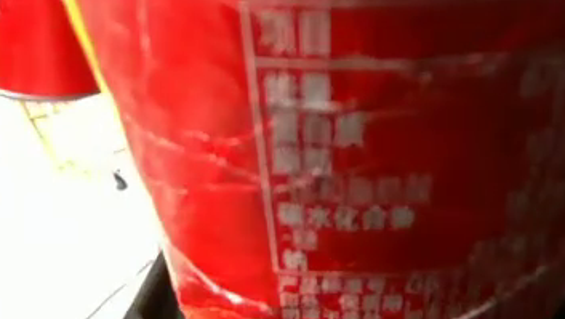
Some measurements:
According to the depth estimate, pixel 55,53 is 18.7cm from the camera.
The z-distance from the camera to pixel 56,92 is 19.4cm.
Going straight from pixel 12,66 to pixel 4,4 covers 2.2cm.
